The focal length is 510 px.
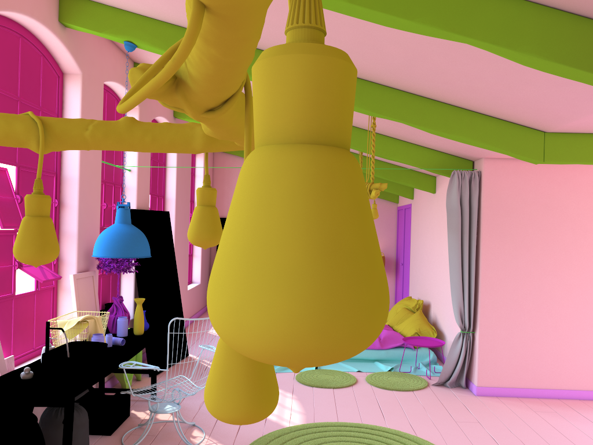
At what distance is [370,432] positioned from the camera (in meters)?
4.96

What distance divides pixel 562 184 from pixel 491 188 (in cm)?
86

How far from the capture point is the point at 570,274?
6.30 m

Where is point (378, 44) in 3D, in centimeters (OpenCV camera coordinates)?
(60, -135, 379)

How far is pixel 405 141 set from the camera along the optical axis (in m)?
6.68

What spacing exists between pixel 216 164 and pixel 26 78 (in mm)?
7833

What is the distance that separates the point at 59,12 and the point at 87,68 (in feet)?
2.32

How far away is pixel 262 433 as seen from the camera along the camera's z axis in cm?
499

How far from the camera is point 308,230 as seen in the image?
25 cm

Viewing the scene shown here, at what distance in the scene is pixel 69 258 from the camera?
5.27 m

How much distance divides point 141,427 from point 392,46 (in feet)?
13.7

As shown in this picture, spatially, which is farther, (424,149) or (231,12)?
(424,149)

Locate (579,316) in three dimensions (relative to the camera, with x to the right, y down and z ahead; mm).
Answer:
(3478, 1075, 6301)

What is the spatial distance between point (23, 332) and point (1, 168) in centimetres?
149

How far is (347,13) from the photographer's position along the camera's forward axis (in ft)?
9.08

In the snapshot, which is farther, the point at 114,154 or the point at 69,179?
the point at 114,154

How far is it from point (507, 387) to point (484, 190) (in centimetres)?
244

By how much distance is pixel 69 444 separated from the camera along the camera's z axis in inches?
146

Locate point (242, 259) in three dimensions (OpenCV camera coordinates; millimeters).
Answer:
(-27, 15, 253)

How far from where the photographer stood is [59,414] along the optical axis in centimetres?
410

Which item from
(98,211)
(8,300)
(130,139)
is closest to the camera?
(130,139)

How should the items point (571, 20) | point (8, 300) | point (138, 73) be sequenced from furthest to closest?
point (8, 300) > point (571, 20) > point (138, 73)
